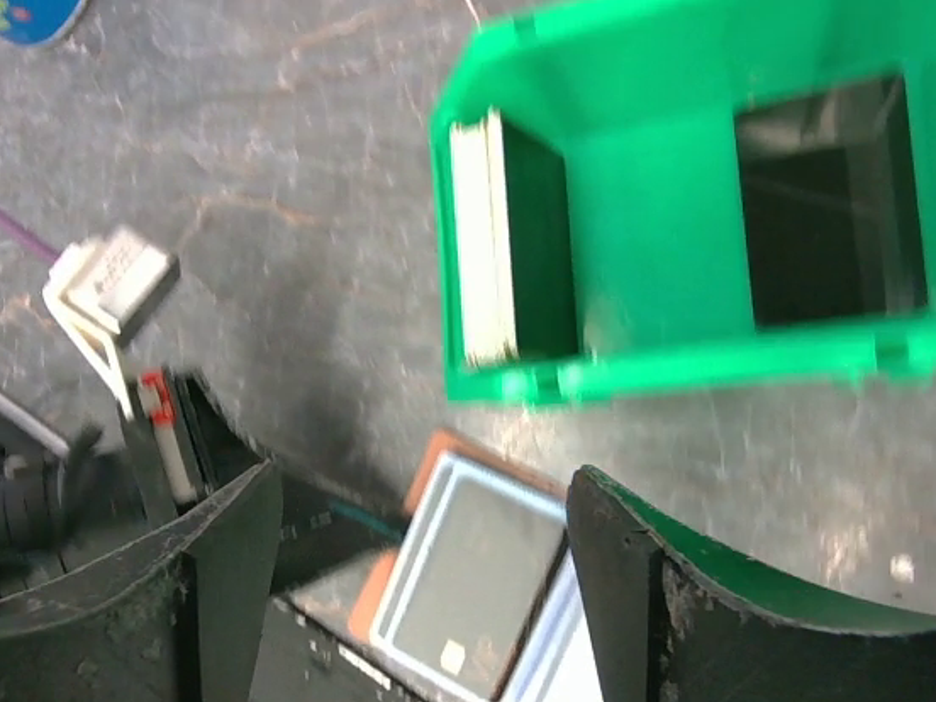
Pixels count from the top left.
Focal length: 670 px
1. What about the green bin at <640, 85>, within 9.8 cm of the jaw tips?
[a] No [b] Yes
[a] No
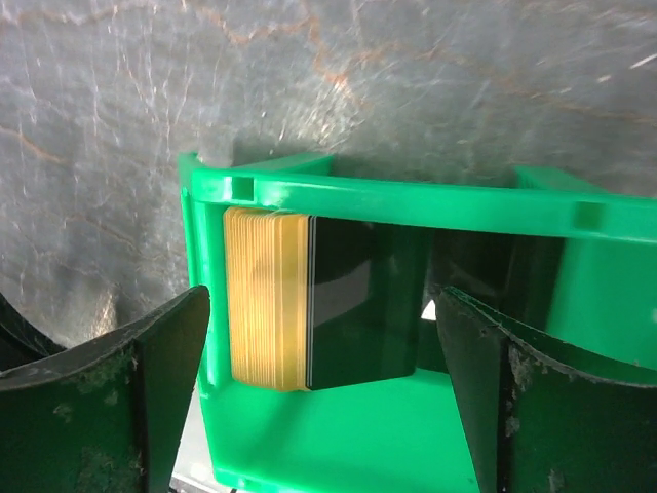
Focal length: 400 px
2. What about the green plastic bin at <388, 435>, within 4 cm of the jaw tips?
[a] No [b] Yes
[a] No
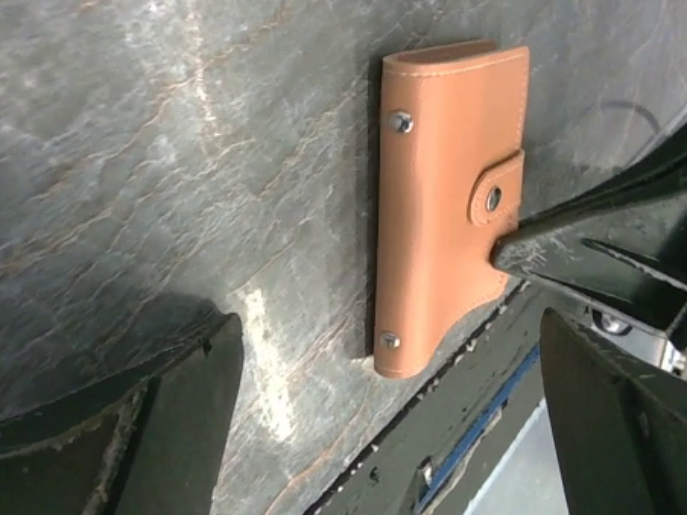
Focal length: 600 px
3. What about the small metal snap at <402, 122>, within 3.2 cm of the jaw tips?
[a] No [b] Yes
[a] No
